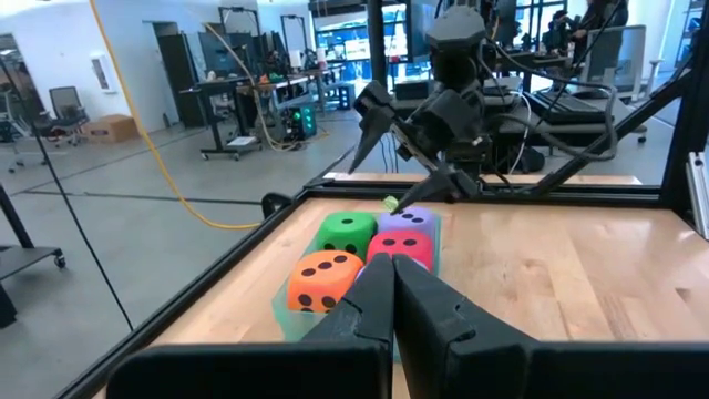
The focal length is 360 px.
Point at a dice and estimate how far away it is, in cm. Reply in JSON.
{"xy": [410, 243], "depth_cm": 46.1}
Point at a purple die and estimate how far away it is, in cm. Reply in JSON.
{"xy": [414, 217], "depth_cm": 52.8}
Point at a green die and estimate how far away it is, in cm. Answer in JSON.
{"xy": [348, 227], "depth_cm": 52.2}
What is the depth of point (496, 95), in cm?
115.3
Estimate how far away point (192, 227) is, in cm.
285.4
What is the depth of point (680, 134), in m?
0.600
